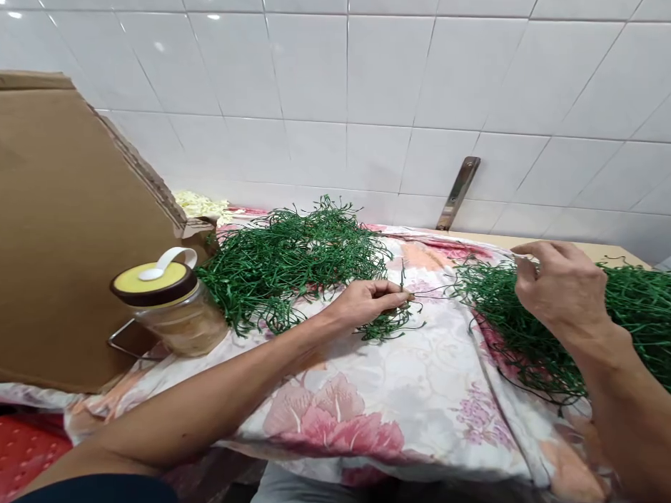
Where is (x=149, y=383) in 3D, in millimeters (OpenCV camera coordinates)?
(-236, 224, 329)

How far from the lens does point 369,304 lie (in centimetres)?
28.4

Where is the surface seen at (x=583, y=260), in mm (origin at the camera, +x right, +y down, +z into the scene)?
(270, 13, 219)

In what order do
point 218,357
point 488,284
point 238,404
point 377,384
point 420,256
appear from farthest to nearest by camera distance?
point 420,256, point 488,284, point 218,357, point 377,384, point 238,404

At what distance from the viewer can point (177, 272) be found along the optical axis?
0.887 feet

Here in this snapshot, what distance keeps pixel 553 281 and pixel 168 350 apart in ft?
1.70

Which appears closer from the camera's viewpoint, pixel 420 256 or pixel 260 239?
pixel 260 239

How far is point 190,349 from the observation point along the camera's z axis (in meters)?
0.34

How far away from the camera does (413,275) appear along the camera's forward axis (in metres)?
0.48

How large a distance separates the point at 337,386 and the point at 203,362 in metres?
0.19

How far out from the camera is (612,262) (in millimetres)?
501

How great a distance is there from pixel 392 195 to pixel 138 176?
0.51m

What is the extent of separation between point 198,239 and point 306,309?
0.25 m

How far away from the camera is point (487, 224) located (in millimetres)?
621

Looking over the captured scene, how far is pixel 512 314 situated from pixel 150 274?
0.50 meters

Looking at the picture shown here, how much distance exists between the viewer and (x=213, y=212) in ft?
2.35

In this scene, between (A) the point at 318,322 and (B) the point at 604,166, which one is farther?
(B) the point at 604,166

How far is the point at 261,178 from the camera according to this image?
683 millimetres

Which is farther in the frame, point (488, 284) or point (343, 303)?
point (488, 284)

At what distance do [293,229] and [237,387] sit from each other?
34.0 cm

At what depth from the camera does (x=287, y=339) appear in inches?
10.80

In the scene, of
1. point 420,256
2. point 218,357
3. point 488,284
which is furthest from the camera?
point 420,256

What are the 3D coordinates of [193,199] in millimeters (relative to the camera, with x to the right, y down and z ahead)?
(-418, -205, 753)
